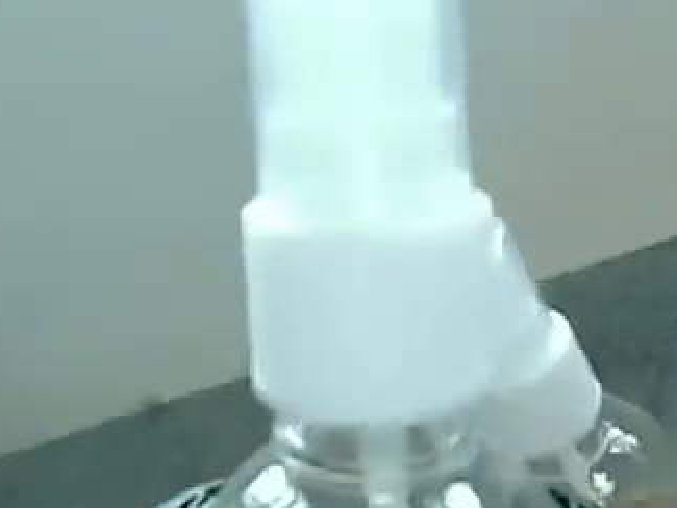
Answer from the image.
The distance of the surface at (632, 340) from the surface at (78, 9) is about 24.4 centimetres.
Seen from the camera, the surface at (105, 5) lies at a depth of 37.5 centimetres.
Of the surface at (51, 100) and the surface at (632, 340), the one with the larger depth is the surface at (51, 100).
